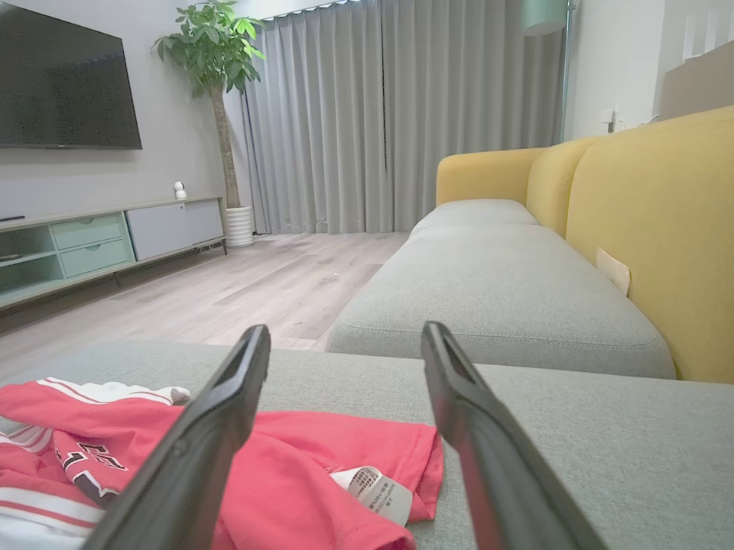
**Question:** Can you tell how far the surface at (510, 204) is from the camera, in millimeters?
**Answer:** 2382

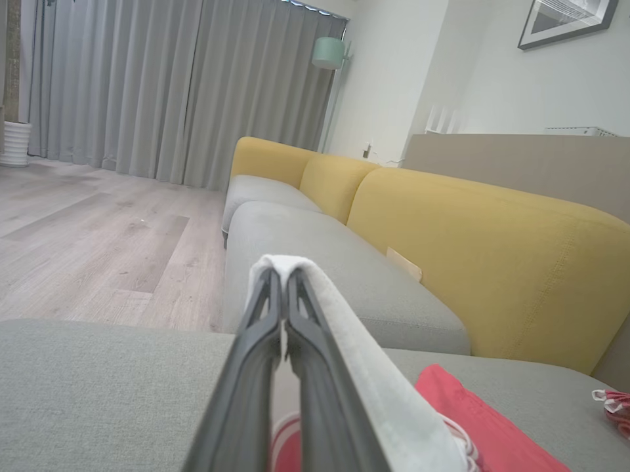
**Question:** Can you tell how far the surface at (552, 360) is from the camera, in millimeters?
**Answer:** 767

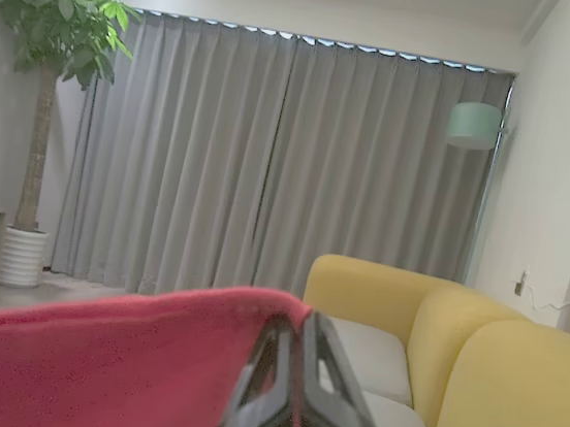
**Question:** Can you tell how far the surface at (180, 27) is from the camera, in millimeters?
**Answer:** 4041

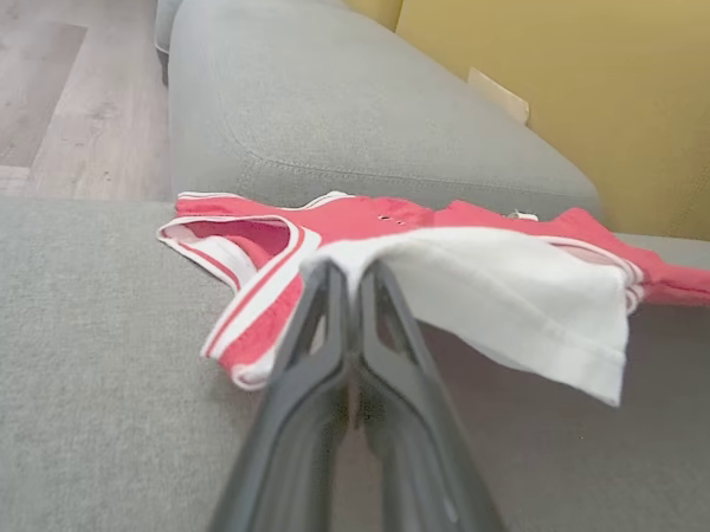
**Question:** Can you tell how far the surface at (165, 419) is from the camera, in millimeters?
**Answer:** 248

